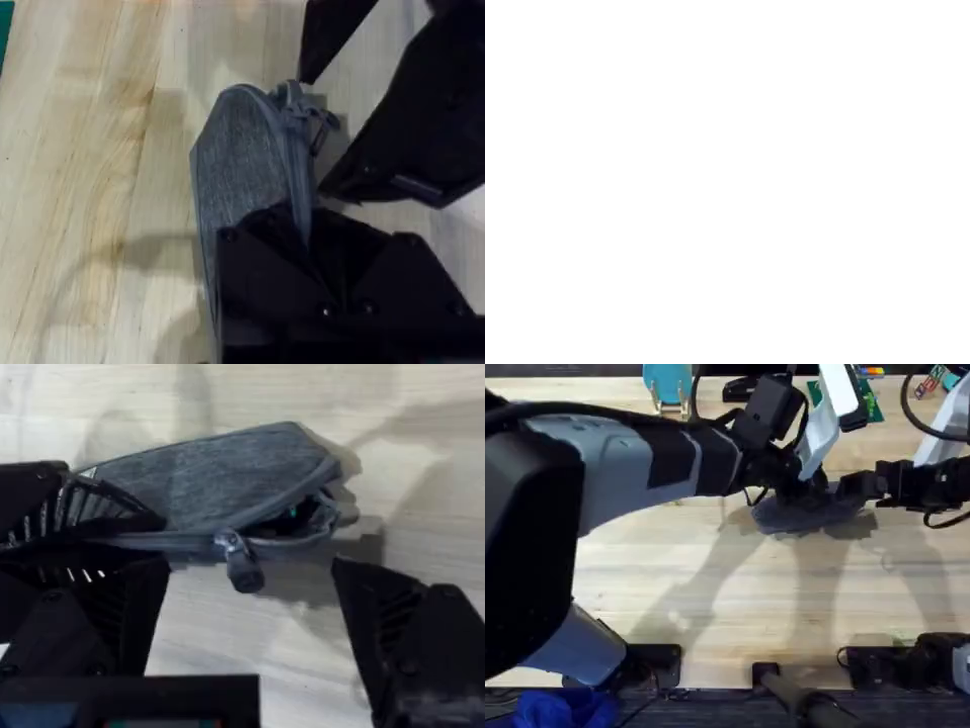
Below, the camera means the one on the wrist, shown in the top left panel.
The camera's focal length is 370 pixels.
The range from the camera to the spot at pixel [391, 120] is 0.153 meters.
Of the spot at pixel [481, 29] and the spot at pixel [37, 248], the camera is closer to the spot at pixel [481, 29].
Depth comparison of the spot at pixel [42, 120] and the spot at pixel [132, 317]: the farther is the spot at pixel [42, 120].
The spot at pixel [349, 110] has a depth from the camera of 0.320 meters.
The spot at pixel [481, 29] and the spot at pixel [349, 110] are 0.192 meters apart.
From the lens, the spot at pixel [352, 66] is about 0.334 meters away.
